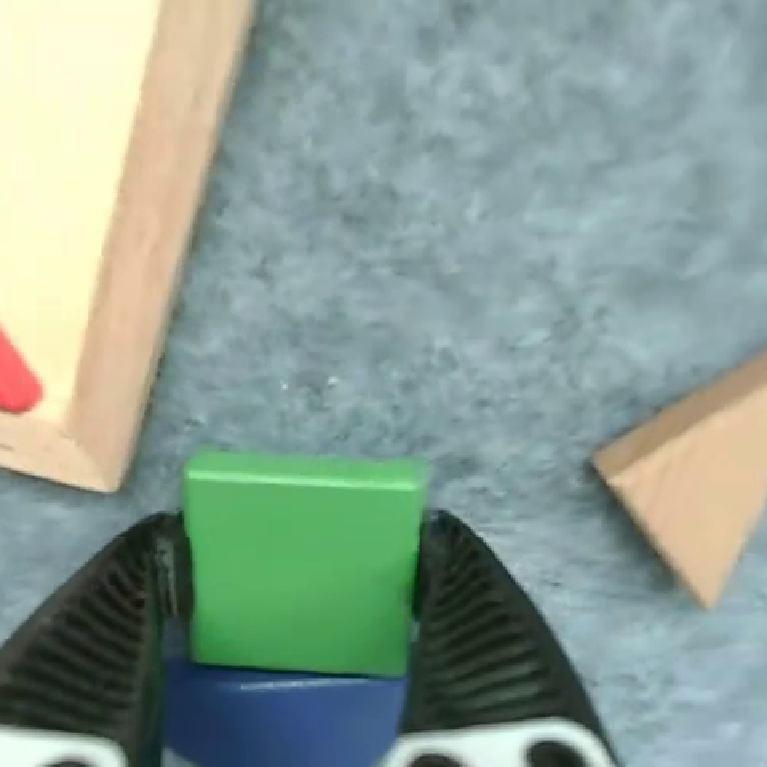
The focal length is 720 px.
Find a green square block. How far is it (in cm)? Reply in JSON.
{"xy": [304, 544], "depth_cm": 10.7}
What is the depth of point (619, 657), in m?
0.128
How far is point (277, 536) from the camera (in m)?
0.107
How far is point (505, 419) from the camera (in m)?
0.108
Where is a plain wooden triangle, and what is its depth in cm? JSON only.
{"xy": [695, 472], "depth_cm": 10.3}
